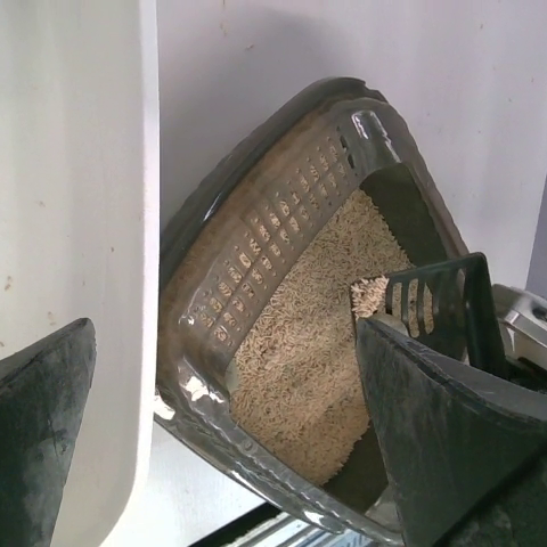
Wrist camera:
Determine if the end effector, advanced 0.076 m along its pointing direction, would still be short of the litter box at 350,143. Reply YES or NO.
YES
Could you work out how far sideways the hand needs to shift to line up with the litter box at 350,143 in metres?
0.078 m right
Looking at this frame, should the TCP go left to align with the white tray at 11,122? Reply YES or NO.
YES
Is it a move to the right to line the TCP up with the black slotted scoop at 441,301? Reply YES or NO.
YES
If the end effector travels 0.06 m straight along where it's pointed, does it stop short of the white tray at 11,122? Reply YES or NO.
YES
